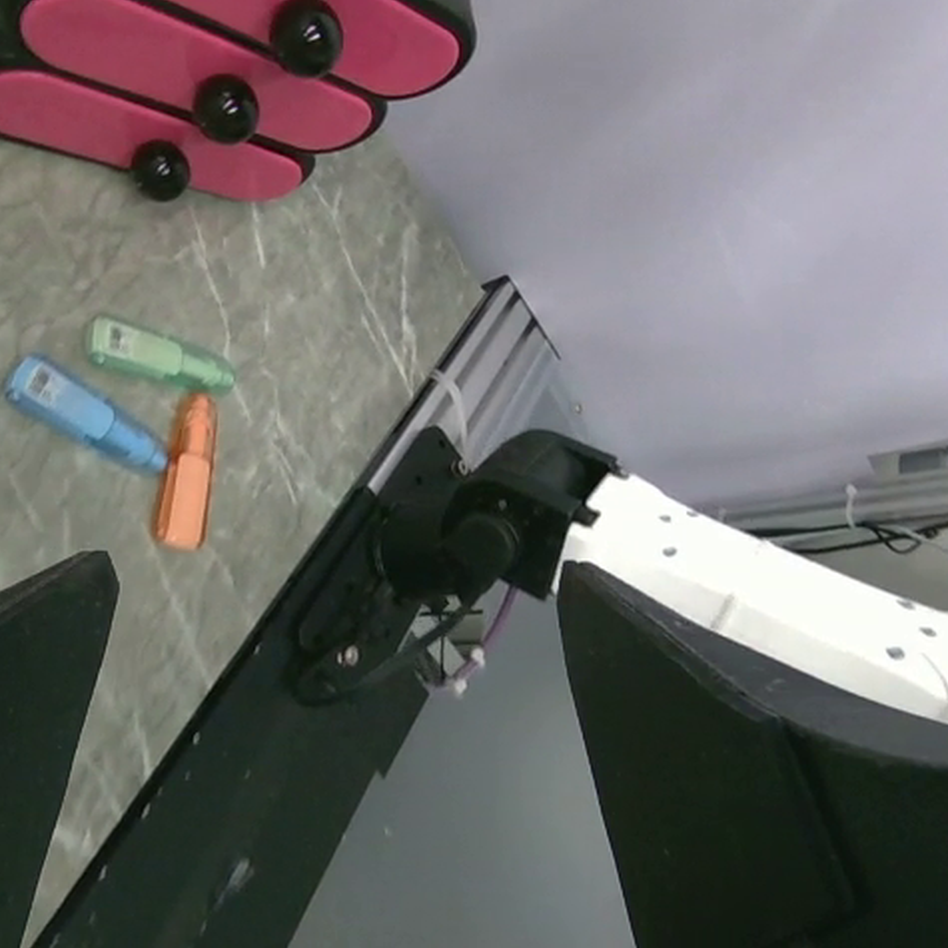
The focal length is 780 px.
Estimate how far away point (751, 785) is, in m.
0.075
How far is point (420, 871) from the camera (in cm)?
48.4
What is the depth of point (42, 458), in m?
0.367
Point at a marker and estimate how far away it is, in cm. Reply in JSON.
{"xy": [40, 388], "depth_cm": 35.9}
